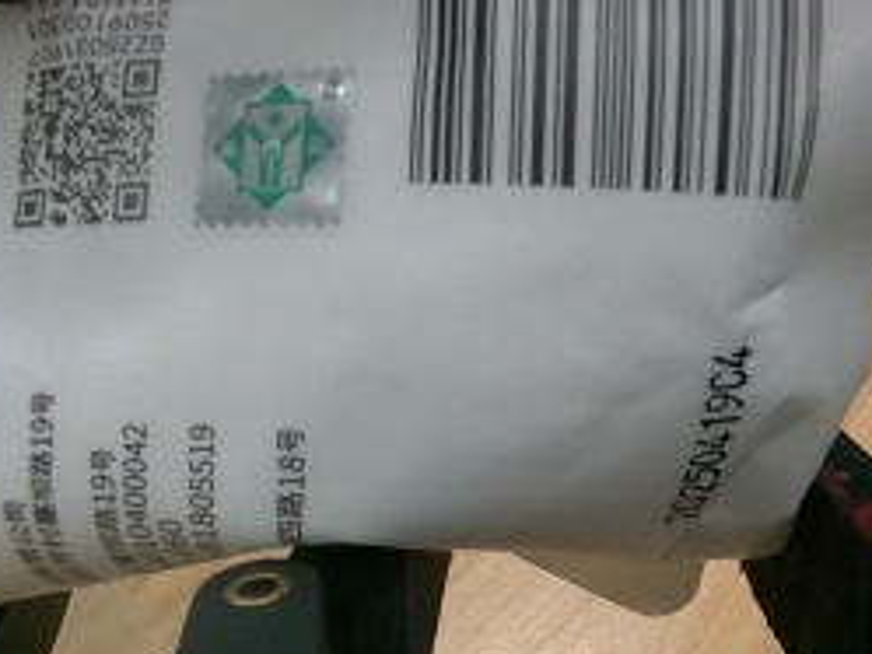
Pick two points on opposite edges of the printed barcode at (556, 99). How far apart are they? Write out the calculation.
Real span ~ 2.9 cm
Edge pixels: (414, 99), (817, 99)
Span in pixels = 817 - 414 = 403 px
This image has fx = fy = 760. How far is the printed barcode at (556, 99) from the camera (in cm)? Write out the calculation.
Distance = focal length * real span / span in pixels = 760 * 2.9 / 403 = 5.5 cm
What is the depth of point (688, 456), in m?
0.063
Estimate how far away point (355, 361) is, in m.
0.058
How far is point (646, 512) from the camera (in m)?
0.067
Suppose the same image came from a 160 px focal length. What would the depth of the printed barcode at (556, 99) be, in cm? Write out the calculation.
Distance = focal length * real span / span in pixels = 160 * 2.9 / 403 = 1.2 cm
